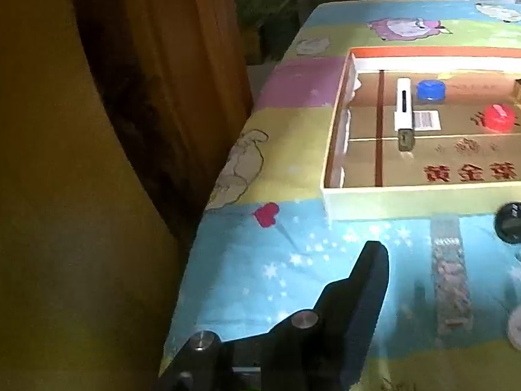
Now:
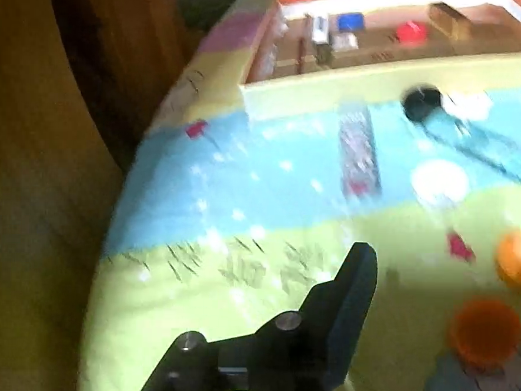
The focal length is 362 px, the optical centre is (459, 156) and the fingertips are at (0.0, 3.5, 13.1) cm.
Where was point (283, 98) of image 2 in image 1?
[368, 202]
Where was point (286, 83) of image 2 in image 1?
[373, 190]
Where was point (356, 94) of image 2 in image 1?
[447, 206]
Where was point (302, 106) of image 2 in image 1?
[388, 211]
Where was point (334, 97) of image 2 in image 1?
[424, 207]
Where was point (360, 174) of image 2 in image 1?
[455, 311]
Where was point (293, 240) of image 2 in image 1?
[387, 372]
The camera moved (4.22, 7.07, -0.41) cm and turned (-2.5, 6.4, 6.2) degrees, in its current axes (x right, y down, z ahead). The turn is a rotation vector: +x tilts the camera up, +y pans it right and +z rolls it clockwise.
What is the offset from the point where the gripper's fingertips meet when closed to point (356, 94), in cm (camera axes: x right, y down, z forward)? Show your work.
Same point in image 1: (447, 206)
Lens distortion: small
Corrected for the turn = (447, 206) rotated by (2.5, -6.4, -6.2) degrees = (411, 194)
Disparity in y = 194 − 94 = 100 px
Pixels from centre = 194 − 156 = 38 px
Depth = (focal length × move down − pixels from centre × move ahead) ÷ disparity = (362 × 7.07 − 38 × (-0.41)) ÷ 100 = (2559.34 − (-15.58)) ÷ 100 = 2574.92 ÷ 100 = 25.7 cm
Right of the camera ≈ -7.6 cm
Down from the camera ≈ -4.6 cm
From the fingertips = (right, down, depth) − fingertips = (-7.6, -4.6, 25.7) − (0.0, 3.5, 13.1) = (-7.6, -8.1, 12.6) cm
Would closing now pinch that exact spot? no
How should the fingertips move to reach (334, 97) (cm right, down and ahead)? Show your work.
Same point in image 1: (424, 207)
Lens distortion: small
Corrected for the turn = (424, 207) rotated by (2.5, -6.4, -6.2) degrees = (388, 197)
Disparity in y = 197 − 97 = 100 px
Pixels from centre = 197 − 156 = 41 px
Depth = (focal length × move down − pixels from centre × move ahead) ÷ disparity = (362 × 7.07 − 41 × (-0.41)) ÷ 100 = (2559.34 − (-16.81)) ÷ 100 = 2576.15 ÷ 100 = 25.8 cm
Right of the camera ≈ -9.4 cm
Down from the camera ≈ -4.4 cm
From the fingertips = (right, down, depth) − fingertips = (-9.4, -4.4, 25.8) − (0.0, 3.5, 13.1) = (-9.4, -7.9, 12.7) cm
Would closing now pinch that exact spot? no
